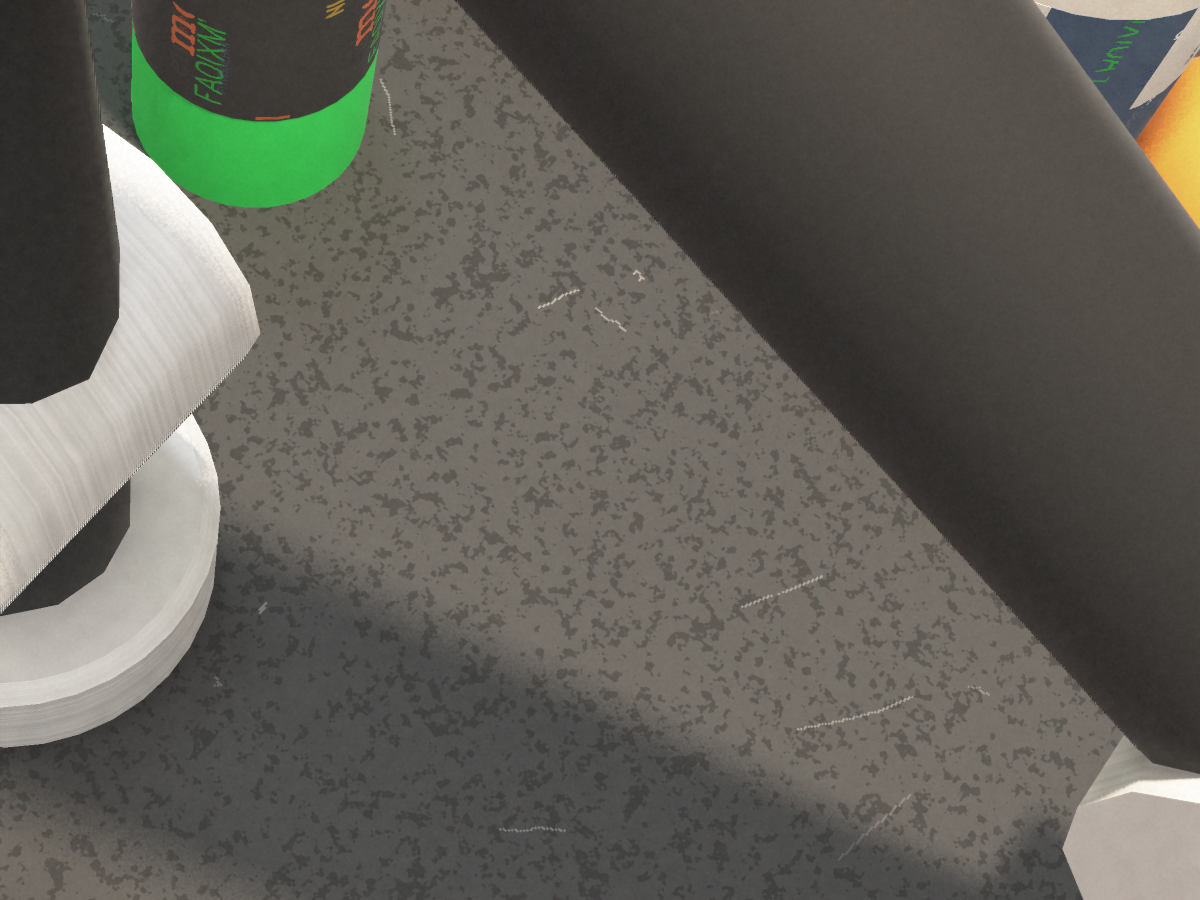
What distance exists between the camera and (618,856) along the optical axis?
21.52 inches

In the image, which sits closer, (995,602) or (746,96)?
(746,96)

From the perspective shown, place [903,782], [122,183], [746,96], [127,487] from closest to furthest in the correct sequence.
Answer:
[746,96] → [122,183] → [127,487] → [903,782]

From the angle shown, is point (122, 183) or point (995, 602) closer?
point (122, 183)

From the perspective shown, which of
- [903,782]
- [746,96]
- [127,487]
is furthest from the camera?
[903,782]

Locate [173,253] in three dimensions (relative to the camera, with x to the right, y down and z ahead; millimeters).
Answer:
(-80, -37, 445)

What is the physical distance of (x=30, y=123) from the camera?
1.199 feet

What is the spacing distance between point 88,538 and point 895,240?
25.6 centimetres

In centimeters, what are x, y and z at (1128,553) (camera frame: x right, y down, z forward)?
(7.1, 1.4, 31.8)

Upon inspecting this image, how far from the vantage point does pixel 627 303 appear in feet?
2.001

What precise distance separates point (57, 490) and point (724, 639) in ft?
0.634

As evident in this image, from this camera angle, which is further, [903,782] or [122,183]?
[903,782]

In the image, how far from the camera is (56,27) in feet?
1.174

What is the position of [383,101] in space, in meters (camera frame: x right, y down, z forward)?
(-0.057, -0.091, 0.623)

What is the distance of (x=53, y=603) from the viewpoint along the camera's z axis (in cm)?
51.0

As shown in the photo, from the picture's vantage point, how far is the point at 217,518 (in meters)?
0.531

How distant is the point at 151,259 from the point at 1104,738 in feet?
0.887

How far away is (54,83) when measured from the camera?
1.200ft

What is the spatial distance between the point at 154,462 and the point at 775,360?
0.167 m

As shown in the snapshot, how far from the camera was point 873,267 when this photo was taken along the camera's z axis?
0.938ft

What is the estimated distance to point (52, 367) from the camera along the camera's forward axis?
424 millimetres

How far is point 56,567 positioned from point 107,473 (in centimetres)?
5.3

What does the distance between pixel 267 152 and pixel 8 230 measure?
20.1cm
